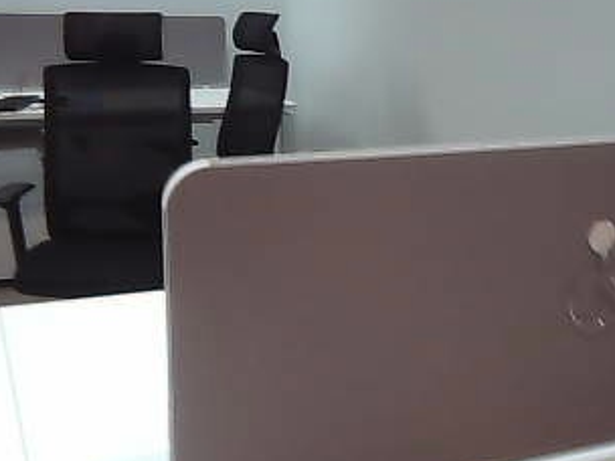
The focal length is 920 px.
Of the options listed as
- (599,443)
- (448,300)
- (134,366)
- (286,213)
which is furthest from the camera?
(134,366)

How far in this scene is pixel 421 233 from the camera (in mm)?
776

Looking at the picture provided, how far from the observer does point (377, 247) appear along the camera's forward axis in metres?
0.77

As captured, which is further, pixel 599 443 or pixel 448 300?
pixel 599 443

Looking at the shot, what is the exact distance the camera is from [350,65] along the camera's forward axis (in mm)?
3442

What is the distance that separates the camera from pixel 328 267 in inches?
29.66

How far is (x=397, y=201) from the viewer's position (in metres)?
0.76

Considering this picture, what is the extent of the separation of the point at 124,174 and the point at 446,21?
1.10 metres

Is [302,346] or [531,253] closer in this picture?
[302,346]

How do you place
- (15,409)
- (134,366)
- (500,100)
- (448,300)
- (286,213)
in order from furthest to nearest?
(500,100), (134,366), (15,409), (448,300), (286,213)

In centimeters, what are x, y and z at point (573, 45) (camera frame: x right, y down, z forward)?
(62.2, -43.3, 211.5)

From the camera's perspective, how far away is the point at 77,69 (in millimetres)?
2906

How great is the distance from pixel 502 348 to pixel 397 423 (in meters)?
0.12

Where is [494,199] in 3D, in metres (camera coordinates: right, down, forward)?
(0.164, -0.027, 0.793)

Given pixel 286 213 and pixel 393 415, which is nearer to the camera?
pixel 286 213

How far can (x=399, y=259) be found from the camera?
775mm

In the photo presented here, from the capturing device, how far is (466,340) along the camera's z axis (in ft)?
2.70

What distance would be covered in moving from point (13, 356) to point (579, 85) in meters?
1.43

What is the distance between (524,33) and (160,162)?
1.22 metres

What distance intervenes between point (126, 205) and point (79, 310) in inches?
60.93

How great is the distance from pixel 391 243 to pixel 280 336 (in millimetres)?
121

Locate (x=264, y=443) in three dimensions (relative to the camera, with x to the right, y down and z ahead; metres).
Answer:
(-0.036, 0.180, 0.779)

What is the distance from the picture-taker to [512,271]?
82.1 cm
